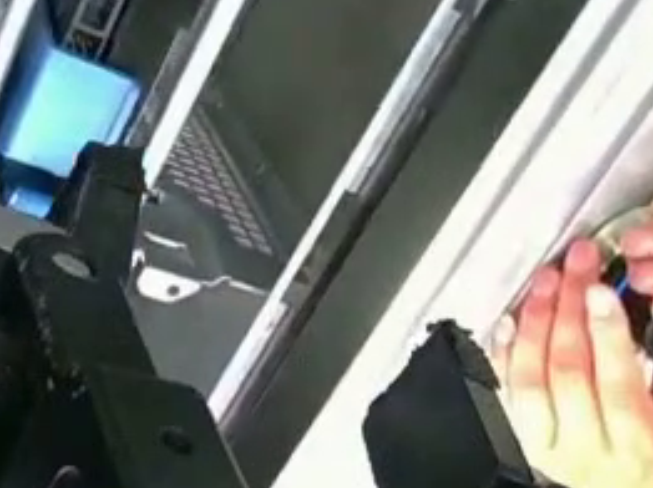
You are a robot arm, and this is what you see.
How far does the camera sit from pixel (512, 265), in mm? Approximately 485 millimetres
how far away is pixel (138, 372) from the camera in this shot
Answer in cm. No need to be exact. Approximately 10 centimetres
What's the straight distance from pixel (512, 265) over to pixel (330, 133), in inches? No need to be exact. Approximately 9 inches
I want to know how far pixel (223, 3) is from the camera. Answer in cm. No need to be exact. Approximately 21 centimetres
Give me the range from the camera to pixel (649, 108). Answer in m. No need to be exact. Approximately 0.47 metres
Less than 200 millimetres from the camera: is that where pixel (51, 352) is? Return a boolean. True
